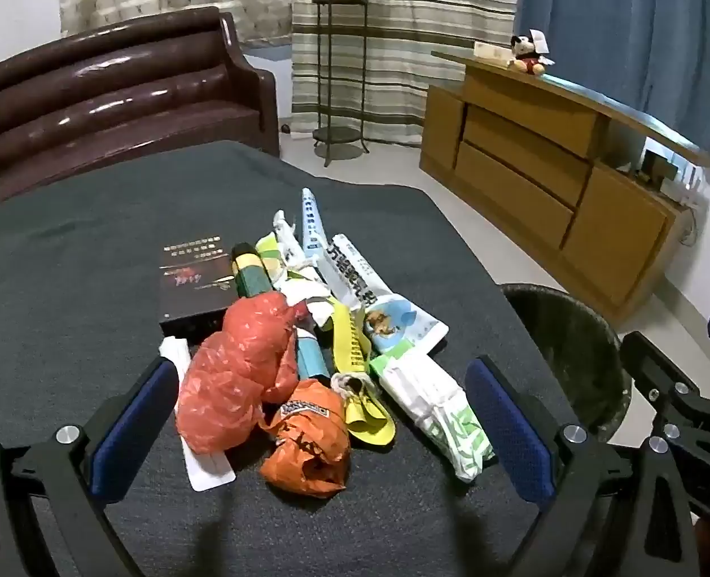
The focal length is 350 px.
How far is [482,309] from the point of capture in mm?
242

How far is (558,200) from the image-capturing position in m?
1.08

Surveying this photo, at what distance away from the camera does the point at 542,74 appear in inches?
43.48

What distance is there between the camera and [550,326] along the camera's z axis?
410 millimetres

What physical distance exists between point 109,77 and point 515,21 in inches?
89.43

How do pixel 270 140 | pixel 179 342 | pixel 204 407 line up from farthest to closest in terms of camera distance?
1. pixel 270 140
2. pixel 179 342
3. pixel 204 407

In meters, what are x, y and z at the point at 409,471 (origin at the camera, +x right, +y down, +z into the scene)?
(0.028, 0.091, 0.155)

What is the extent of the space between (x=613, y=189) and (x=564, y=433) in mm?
1130

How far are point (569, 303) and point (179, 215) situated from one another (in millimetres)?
471

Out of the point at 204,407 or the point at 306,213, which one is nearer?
the point at 204,407

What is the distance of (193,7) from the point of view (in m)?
1.45

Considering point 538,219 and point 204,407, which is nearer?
point 204,407

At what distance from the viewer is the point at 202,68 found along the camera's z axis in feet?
5.47

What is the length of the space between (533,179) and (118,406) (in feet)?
4.54

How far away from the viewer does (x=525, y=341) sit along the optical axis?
8.64 inches

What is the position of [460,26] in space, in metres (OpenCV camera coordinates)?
(0.644, -1.455, 1.494)

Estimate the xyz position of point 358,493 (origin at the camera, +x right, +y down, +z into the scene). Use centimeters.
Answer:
(0.4, 9.8, 14.5)

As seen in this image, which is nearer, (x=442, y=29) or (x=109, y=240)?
(x=109, y=240)

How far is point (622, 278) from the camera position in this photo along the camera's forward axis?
0.89 metres

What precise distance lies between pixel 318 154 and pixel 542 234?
4.401 feet

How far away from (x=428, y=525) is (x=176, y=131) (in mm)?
1738

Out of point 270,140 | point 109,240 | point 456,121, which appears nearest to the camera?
point 109,240

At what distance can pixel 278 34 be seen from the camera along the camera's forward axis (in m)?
1.77
